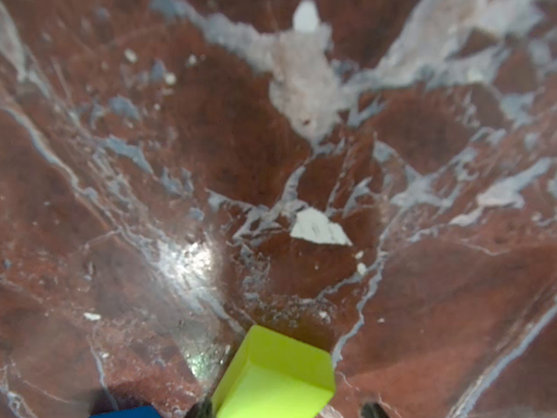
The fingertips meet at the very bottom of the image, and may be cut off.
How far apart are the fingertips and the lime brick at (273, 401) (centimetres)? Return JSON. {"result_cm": 0.8}
